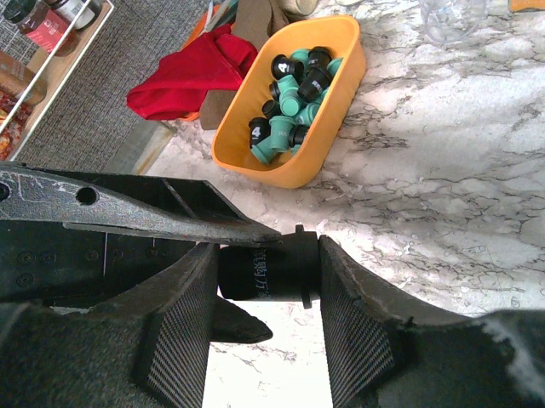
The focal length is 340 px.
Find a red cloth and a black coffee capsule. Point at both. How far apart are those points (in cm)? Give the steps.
Red cloth: pixel (216, 61), depth: about 57.6 cm
Black coffee capsule: pixel (318, 78), depth: about 42.2 cm
Offset across the image: about 17.9 cm
Depth offset = 57.6 - 42.2 = 15.4 cm
Total distance = sqrt(offset across the image^2 + depth offset^2) = sqrt(17.9^2 + 15.4^2) = 23.6 cm
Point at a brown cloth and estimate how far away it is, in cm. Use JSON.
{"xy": [254, 13], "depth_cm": 57.4}
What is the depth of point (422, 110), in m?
0.387
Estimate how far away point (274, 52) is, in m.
0.500
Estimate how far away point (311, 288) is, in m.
0.133
